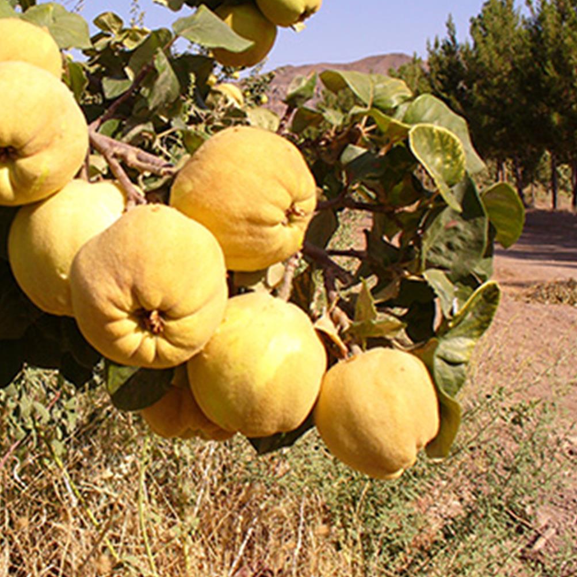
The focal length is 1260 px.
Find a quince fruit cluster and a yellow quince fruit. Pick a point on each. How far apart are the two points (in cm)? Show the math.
Quince fruit cluster: at (173, 262), depth ≈ 64.2 cm
Yellow quince fruit: at (148, 288), depth ≈ 64.2 cm
Difference in the image plane ≈ 1.9 cm
Depth difference = 64.2 - 64.2 = 0.0 cm
Total distance = √(difference in the image plane² + depth difference²) = √(1.9² + 0.0²) = 1.9 cm
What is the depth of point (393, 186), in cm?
76.4
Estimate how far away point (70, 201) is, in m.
0.68
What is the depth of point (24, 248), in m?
0.68
